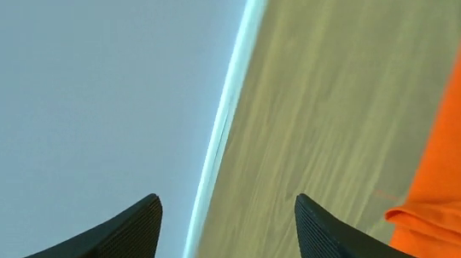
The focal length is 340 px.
For this image, determine the depth of the fabric at (453, 220).
Answer:
21.8 cm
how far sideways is the fabric at (453, 220) from the tool tip
Answer:
14.7 cm to the right
